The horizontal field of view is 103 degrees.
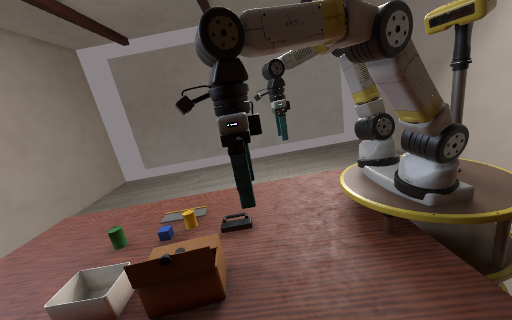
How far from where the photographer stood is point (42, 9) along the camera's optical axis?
249.5 cm

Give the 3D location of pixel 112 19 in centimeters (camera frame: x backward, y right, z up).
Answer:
(-328.9, -230.5, 225.7)

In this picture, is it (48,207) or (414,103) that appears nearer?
(414,103)

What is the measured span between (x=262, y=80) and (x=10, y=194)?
197.29 inches

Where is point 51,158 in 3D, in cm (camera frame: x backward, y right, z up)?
(-332.4, -332.0, 2.4)

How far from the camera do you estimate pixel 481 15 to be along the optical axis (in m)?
0.595

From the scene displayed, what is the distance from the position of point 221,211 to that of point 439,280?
866mm

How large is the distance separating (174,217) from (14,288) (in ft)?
2.027

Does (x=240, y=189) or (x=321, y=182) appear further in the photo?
(x=321, y=182)

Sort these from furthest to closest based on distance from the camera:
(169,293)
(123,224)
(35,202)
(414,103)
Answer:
(35,202)
(123,224)
(169,293)
(414,103)

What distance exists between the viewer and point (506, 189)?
64.7cm

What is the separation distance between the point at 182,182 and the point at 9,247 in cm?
235.6

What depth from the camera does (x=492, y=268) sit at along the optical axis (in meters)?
0.644

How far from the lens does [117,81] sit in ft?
17.279

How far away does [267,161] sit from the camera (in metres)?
4.496

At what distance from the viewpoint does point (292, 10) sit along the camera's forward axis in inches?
13.26

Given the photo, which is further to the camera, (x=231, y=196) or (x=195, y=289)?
(x=231, y=196)

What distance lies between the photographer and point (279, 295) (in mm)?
570

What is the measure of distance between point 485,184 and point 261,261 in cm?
80.3

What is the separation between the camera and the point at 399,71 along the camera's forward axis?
1.485 ft

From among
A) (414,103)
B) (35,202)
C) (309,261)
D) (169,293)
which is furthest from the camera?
(35,202)

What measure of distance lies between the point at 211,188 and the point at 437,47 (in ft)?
12.325

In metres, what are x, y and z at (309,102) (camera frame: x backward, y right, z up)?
(-5.540, 1.447, 1.556)
